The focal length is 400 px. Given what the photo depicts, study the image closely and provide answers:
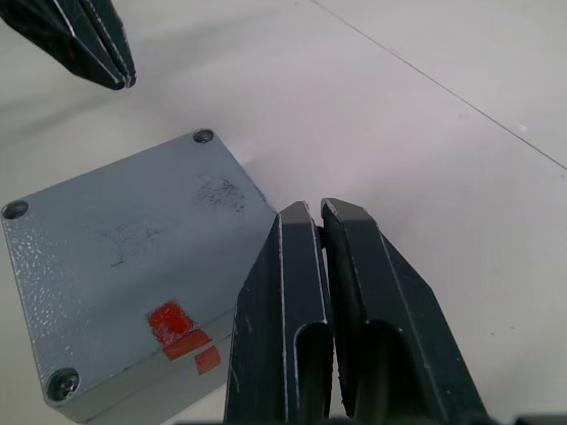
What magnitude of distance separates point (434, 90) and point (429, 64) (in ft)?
0.106

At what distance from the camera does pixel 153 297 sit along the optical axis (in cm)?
10.6

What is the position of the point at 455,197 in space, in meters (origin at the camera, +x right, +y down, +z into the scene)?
(0.086, -0.008, 0.201)

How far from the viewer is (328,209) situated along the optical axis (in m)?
0.095

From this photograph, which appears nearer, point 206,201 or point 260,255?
point 260,255

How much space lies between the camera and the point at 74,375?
94 mm

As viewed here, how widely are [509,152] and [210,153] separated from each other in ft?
0.577

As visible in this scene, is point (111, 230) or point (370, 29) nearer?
point (111, 230)

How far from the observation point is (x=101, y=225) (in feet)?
0.392

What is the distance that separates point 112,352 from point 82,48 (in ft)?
0.284

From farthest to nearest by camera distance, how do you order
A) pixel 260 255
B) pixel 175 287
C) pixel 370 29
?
1. pixel 370 29
2. pixel 175 287
3. pixel 260 255

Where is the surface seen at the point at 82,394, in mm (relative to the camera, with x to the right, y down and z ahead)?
(-46, 42, 91)

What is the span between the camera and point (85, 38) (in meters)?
0.115

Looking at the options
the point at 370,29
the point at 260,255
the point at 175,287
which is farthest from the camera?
the point at 370,29

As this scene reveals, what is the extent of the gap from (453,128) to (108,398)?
22.2 cm

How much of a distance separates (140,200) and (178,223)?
0.016m

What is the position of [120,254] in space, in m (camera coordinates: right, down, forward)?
(-0.047, 0.012, 0.114)

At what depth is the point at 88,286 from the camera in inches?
4.20

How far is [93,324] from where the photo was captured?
0.330 ft

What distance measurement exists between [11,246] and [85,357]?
45mm

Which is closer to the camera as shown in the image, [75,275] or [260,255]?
[260,255]

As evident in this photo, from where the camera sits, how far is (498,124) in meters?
0.244

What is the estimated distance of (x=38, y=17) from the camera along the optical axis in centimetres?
11.4
